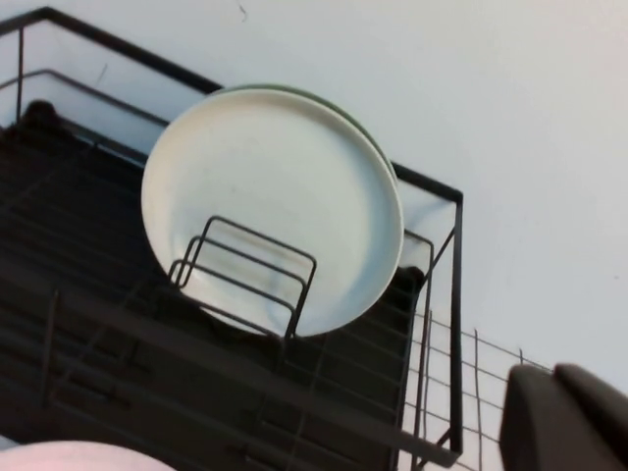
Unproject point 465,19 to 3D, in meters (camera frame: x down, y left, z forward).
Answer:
(-0.164, -0.117, 0.439)

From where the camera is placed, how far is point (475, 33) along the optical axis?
443 mm

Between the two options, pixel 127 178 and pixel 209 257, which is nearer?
pixel 209 257

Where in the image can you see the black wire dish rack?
(245, 362)

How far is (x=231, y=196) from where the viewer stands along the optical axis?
0.42 m

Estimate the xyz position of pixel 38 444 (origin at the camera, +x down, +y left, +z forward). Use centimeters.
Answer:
(10.9, 14.5, 32.3)

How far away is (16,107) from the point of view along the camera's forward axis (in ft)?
1.77

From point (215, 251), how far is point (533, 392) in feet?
1.16

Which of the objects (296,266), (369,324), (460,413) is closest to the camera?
(460,413)

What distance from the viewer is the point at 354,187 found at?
40.0cm

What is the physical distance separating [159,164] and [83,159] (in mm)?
169

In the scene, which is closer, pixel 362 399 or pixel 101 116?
pixel 362 399

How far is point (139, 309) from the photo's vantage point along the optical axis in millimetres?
438

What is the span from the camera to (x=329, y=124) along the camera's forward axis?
1.245 feet

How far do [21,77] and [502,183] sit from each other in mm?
427

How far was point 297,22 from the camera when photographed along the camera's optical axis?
0.47 m

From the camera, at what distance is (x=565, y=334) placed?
0.57 m

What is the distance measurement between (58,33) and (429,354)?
16.68 inches
